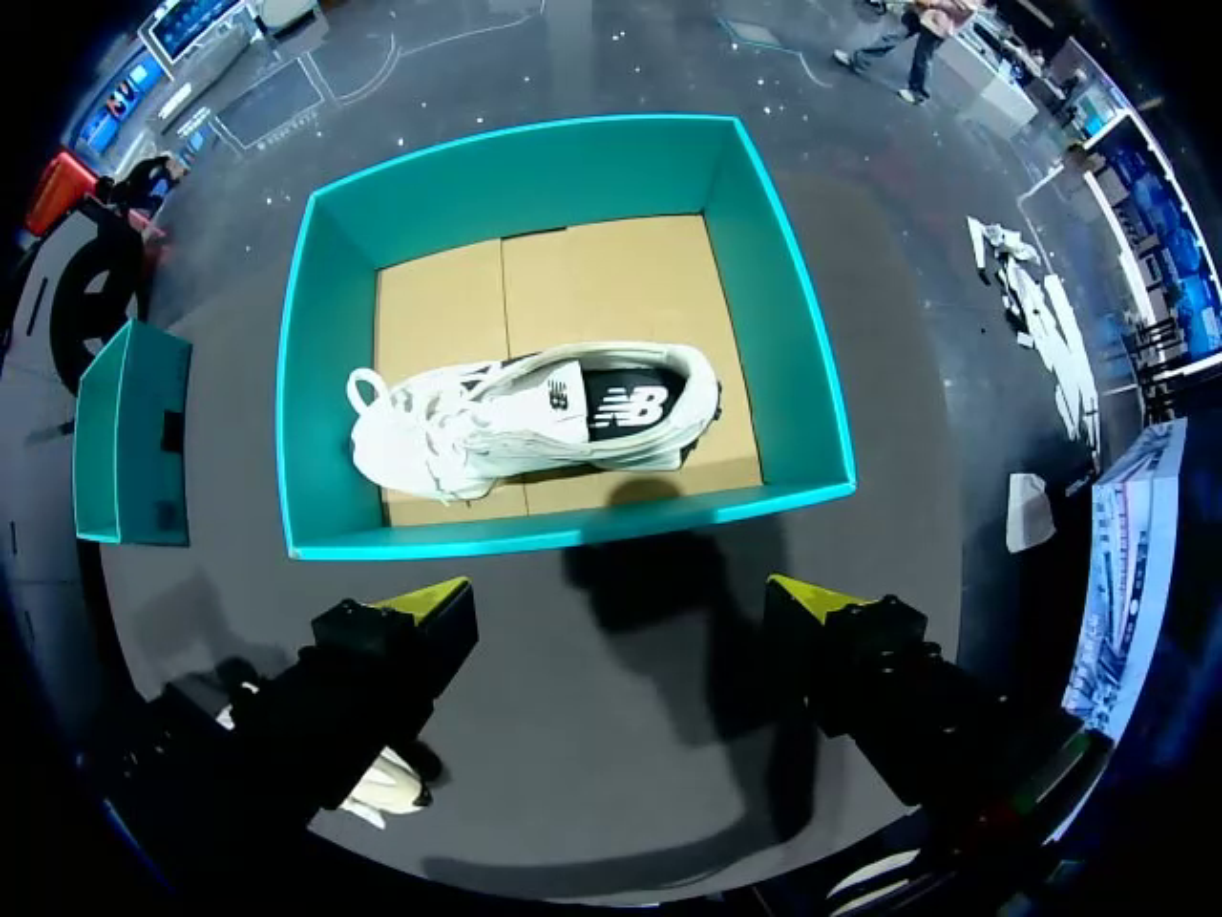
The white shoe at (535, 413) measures 3.0 inches across.
